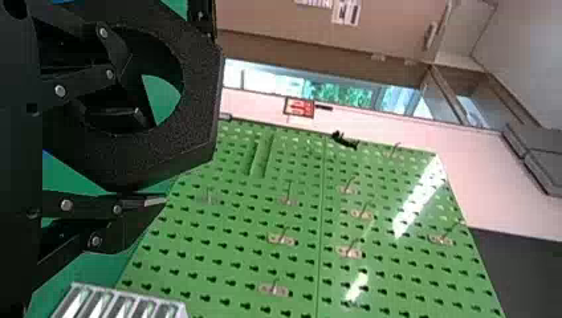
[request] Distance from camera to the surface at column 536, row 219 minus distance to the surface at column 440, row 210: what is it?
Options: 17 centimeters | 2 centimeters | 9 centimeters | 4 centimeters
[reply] 17 centimeters
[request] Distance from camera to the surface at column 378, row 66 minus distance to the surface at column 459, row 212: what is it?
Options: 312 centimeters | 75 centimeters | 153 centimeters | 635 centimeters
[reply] 153 centimeters
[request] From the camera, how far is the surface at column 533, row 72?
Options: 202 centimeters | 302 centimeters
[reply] 202 centimeters
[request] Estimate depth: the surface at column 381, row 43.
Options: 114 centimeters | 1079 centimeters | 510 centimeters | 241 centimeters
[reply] 241 centimeters
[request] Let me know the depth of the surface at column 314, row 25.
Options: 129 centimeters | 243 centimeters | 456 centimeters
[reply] 243 centimeters
